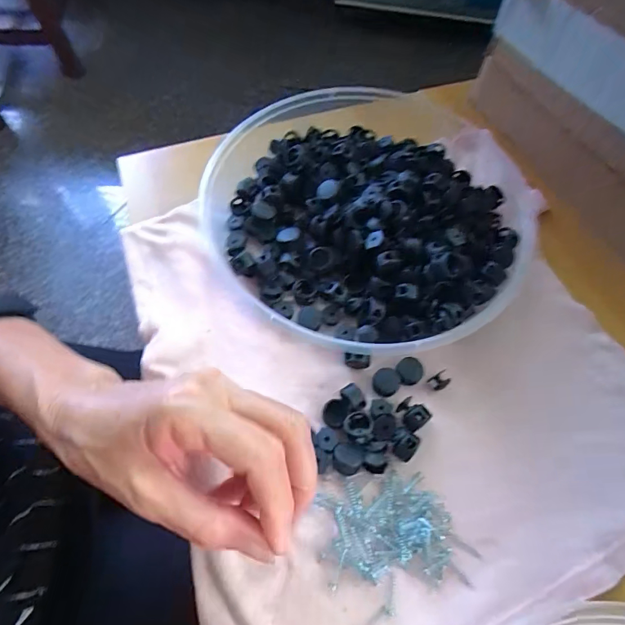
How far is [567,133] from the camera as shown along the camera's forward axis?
0.33 m

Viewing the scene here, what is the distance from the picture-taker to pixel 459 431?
255mm

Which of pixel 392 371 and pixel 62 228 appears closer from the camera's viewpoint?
pixel 392 371

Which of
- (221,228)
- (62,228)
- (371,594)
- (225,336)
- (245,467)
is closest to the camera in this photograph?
(245,467)

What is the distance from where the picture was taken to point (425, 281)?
263 millimetres

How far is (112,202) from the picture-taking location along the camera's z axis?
99.7 cm

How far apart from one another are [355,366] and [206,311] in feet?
0.36

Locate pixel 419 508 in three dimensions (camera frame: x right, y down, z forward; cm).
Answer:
(6.0, 11.0, 22.7)

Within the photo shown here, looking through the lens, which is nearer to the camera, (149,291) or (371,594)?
(371,594)

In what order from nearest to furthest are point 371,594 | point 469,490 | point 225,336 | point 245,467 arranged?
point 245,467 < point 371,594 < point 469,490 < point 225,336

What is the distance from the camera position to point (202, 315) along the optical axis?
0.935ft

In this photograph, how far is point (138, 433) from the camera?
177 millimetres

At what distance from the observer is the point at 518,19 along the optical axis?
312 mm

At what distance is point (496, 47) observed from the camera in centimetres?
34.3

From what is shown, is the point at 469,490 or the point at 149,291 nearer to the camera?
the point at 469,490

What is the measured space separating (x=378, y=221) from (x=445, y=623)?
9.19 inches

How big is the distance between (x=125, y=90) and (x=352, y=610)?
1347 millimetres

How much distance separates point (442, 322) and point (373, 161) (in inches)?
5.78

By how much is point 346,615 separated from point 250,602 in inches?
1.97

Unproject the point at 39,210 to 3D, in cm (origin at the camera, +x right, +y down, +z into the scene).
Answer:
(-65.2, -24.4, 97.3)

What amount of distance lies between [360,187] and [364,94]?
0.343 feet

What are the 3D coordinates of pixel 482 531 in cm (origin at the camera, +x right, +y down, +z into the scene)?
(9.6, 12.3, 23.0)

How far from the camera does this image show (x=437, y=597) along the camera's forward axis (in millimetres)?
214
